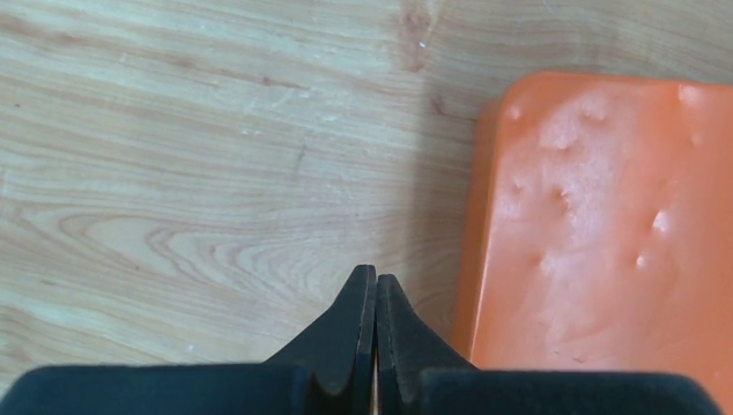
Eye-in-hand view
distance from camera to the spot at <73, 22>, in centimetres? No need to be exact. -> 23
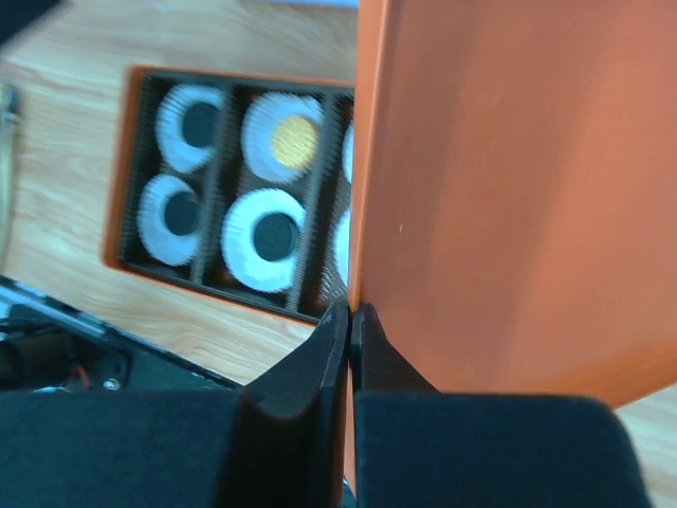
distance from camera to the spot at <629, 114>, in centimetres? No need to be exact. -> 16
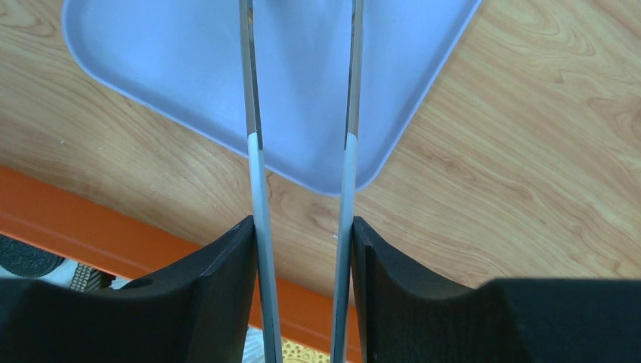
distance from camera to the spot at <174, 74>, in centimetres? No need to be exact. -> 21
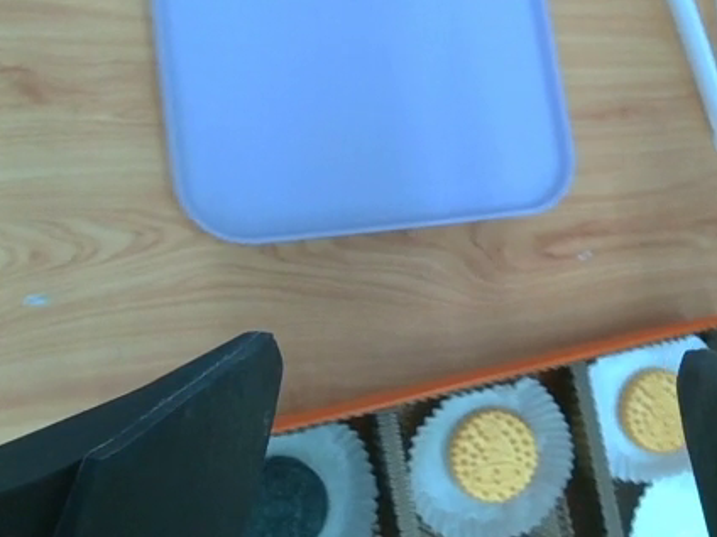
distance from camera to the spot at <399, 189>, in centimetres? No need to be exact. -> 41
